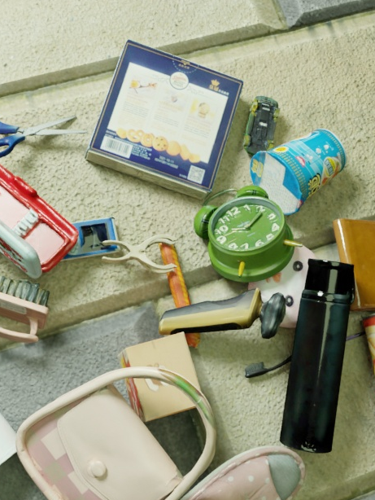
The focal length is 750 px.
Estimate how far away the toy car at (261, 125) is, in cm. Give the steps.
Edge pixels: (262, 95), (253, 155)
Actual size across the line of sight ≈ 8.8 cm
Apparent size = √((262 - 253)² + (155 - 95)²) = 61 px
Depth = focal length · actual size / apparent size = 750 · 8.8 / 61 = 108.2 cm
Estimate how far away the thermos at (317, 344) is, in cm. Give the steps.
Edge pixels: (331, 261), (304, 451)
Actual size across the line of sight ≈ 24.9 cm
Apparent size = √((331 - 304)² + (451 - 261)²) = 192 px
Depth = focal length · actual size / apparent size = 750 · 24.9 / 192 = 97.3 cm
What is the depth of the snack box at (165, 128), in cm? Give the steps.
Edge pixels: (105, 98), (227, 141)
Actual size across the line of sight ≈ 18.2 cm
Apparent size = √((227 - 105)² + (141 - 98)²) = 129 px
Depth = focal length · actual size / apparent size = 750 · 18.2 / 129 = 105.8 cm
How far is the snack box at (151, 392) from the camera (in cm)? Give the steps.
Edge pixels: (149, 340), (171, 415)
Actual size across the line of sight ≈ 9.8 cm
Apparent size = √((171 - 149)² + (415 - 340)²) = 78 px
Depth = focal length · actual size / apparent size = 750 · 9.8 / 78 = 94.2 cm
